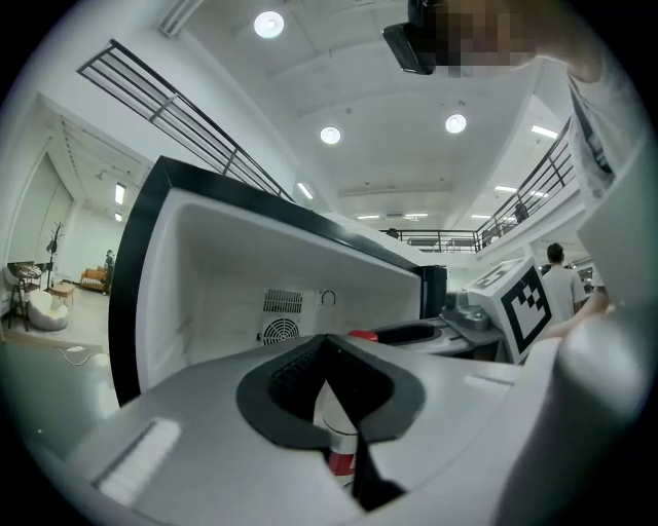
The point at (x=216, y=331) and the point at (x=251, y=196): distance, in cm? 26.5 centimeters
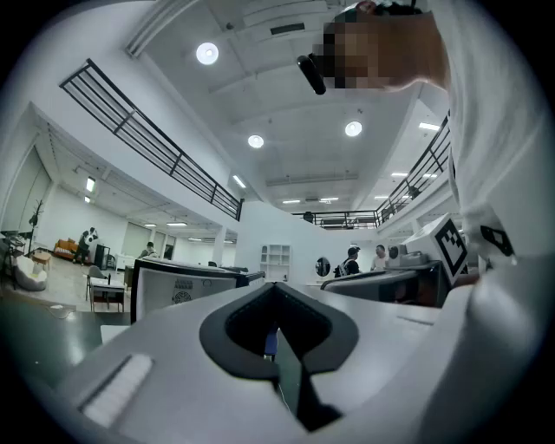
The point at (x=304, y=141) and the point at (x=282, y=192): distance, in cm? 382.8 centimeters
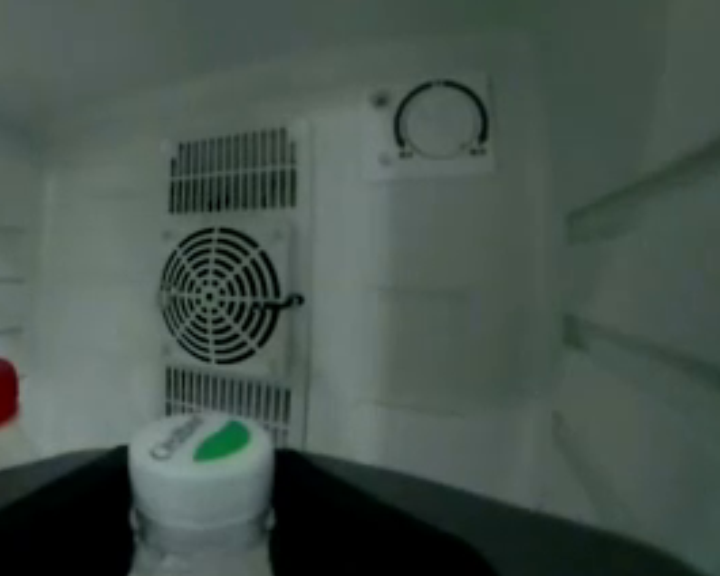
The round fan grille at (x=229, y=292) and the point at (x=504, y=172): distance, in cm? 15.2 centimeters
